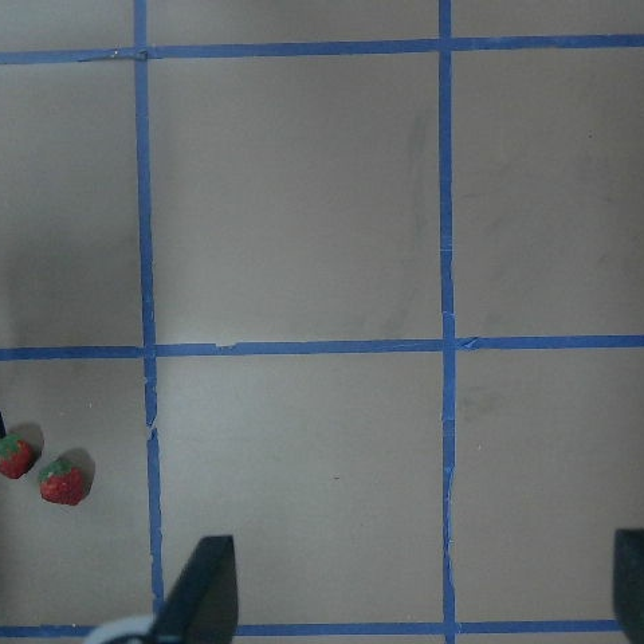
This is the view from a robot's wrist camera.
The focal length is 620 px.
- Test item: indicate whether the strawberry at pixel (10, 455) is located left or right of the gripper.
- Left, as far as I can tell.
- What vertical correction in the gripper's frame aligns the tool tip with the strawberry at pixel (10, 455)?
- Move the gripper 3.1 in down.
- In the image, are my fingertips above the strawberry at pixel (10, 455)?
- No.
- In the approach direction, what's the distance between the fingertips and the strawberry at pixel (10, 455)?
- 12.4 in from the fingertips.
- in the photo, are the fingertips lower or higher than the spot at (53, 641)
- In the photo, the fingertips appear higher than the spot at (53, 641).
